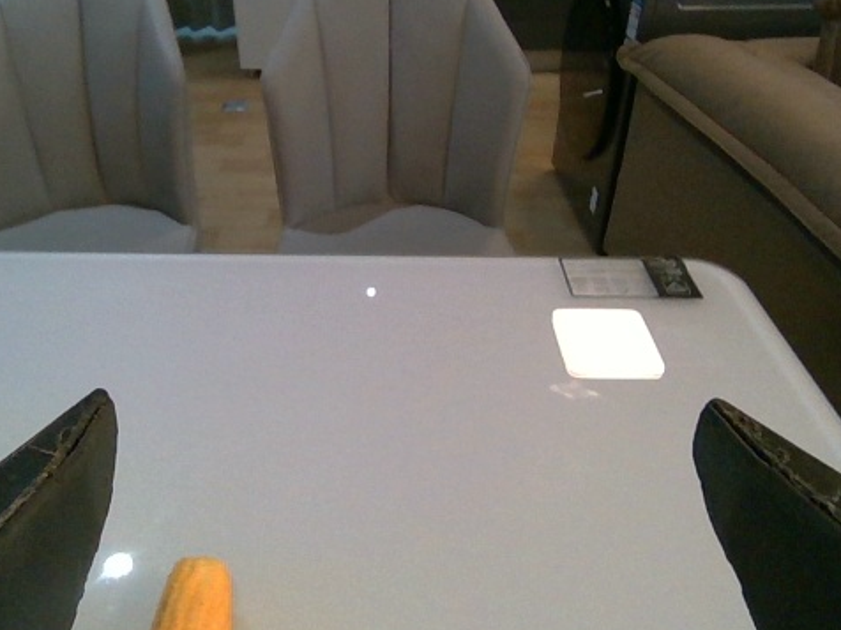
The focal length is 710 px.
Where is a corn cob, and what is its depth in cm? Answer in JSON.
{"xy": [189, 620], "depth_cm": 37.3}
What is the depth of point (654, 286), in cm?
74.3
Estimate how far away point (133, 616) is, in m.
0.422
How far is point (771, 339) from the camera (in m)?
0.671
